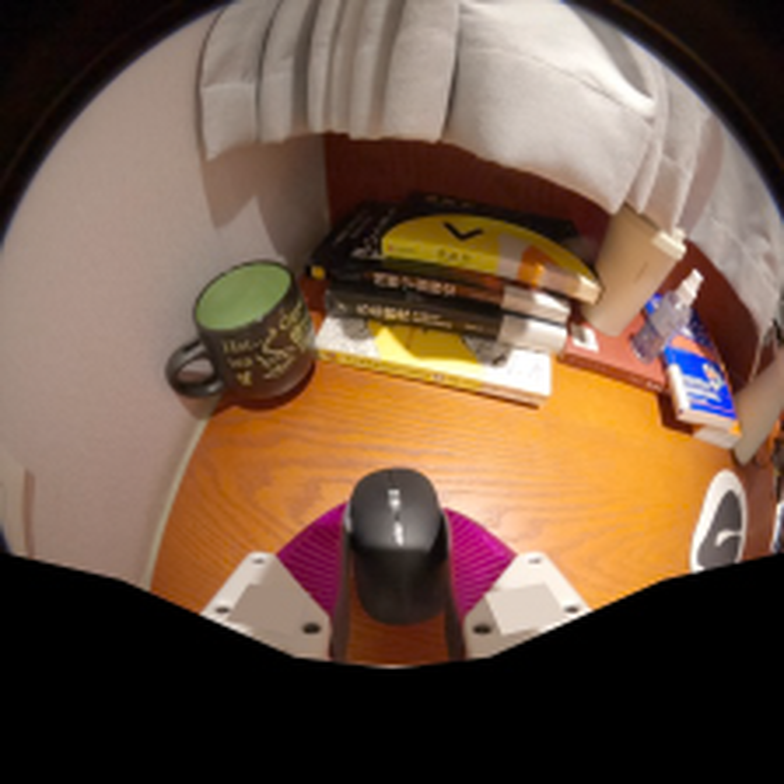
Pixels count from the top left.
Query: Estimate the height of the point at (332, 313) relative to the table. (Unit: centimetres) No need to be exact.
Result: 3 centimeters
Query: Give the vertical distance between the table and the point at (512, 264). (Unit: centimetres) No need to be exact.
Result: 9 centimeters
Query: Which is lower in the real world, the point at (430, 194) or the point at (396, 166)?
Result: the point at (430, 194)
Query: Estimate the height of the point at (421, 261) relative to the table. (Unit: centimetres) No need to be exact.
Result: 7 centimeters
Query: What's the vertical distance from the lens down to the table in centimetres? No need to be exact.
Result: 23 centimeters
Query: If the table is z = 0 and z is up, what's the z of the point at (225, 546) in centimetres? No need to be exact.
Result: 0 centimeters
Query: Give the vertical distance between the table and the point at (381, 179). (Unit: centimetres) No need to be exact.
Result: 10 centimeters
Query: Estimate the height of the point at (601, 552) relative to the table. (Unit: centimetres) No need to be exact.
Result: 0 centimeters
